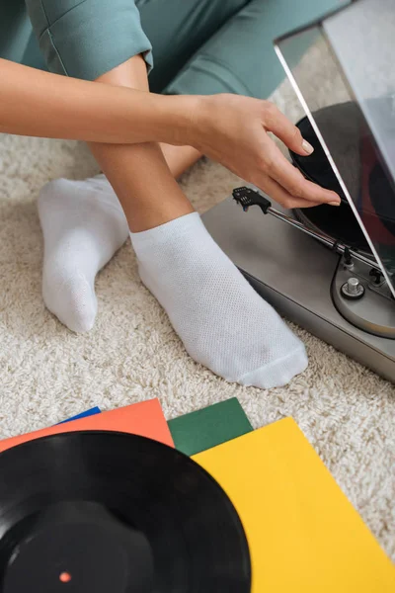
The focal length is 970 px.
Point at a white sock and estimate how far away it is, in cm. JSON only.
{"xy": [215, 305], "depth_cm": 99.3}
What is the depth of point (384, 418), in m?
0.932
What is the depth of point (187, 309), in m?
1.007
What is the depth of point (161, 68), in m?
1.230
